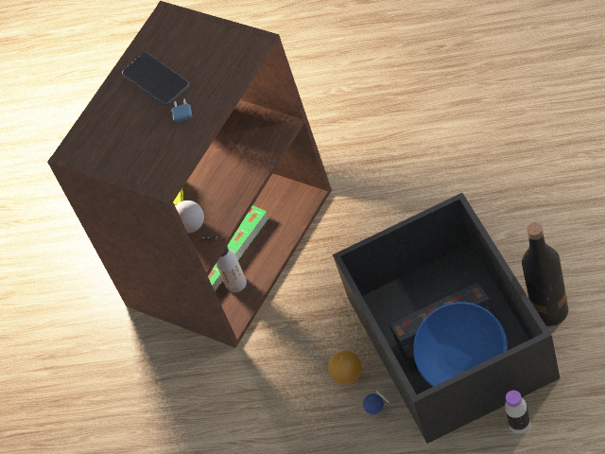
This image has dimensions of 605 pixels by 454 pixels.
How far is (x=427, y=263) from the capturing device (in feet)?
12.627

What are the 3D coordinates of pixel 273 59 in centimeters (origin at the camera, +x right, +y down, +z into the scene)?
(-5.9, -34.1, 365.7)

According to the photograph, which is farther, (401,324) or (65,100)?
(65,100)

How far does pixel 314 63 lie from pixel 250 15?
24.2cm

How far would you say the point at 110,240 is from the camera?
3.701 m

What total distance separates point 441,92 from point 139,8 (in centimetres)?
84.0

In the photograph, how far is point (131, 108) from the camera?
3566 millimetres

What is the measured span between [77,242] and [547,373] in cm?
114.9

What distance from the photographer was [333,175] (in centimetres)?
404.6

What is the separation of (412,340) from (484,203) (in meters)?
0.416

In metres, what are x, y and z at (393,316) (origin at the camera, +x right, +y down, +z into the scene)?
(0.193, 0.189, 3.795)

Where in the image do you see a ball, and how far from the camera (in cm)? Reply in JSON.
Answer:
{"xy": [372, 404], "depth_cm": 364.2}

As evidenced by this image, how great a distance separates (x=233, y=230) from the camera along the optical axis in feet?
12.045

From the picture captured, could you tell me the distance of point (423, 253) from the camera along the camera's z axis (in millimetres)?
3815

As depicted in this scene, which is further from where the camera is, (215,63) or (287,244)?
(287,244)

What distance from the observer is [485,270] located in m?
3.811

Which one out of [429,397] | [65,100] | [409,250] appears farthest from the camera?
[65,100]

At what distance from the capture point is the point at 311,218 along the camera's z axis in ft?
13.044
